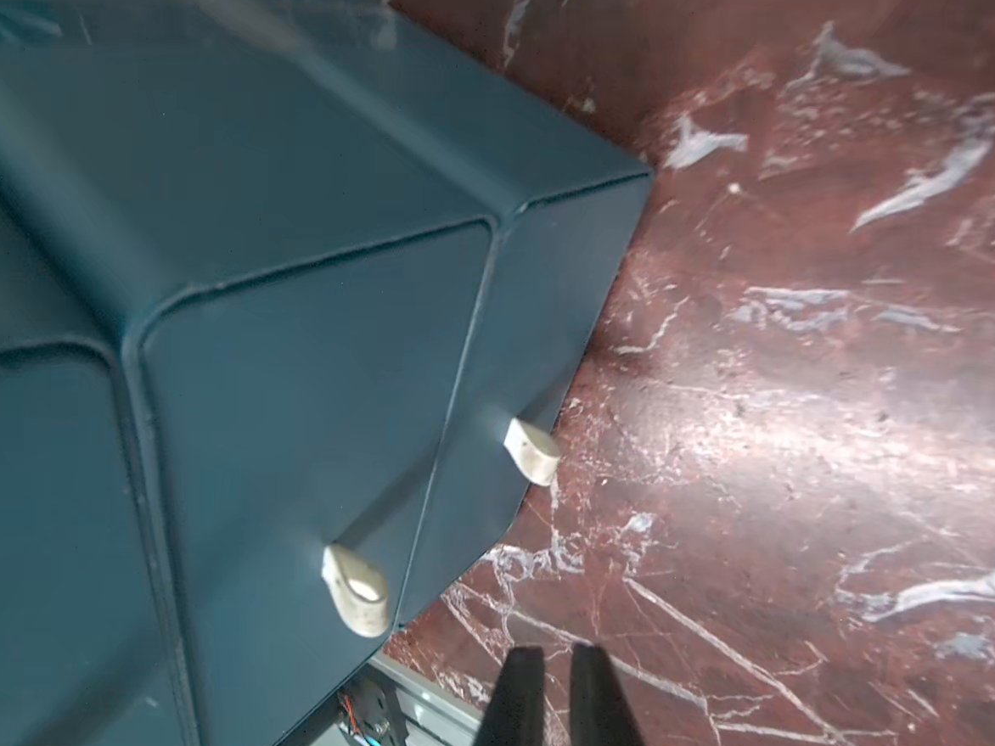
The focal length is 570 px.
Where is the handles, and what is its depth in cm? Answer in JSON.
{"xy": [356, 583], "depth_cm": 14.3}
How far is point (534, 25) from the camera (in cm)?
19.6
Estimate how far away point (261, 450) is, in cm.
10.5
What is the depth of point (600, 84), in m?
0.19
